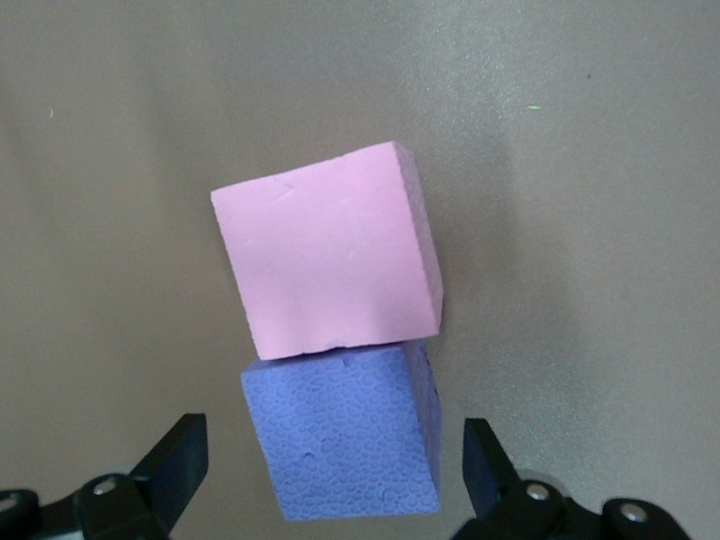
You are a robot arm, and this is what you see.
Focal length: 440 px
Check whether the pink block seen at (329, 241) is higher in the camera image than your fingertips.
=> yes
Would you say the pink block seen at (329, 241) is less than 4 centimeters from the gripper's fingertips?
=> no
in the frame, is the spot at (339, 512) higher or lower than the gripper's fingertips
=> lower
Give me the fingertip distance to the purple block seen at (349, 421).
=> about 0.9 inches
